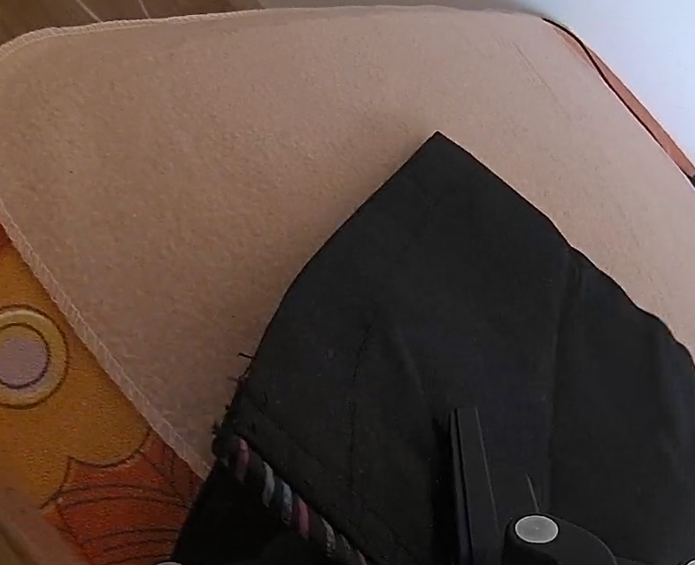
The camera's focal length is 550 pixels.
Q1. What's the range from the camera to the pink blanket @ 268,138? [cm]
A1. 17.8 cm or so.

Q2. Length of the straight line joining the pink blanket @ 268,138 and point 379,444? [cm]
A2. It's about 10.7 cm.

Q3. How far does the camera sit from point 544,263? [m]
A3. Around 0.207 m.

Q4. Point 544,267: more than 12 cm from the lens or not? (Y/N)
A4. Y

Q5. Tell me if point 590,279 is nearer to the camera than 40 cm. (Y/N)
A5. Y

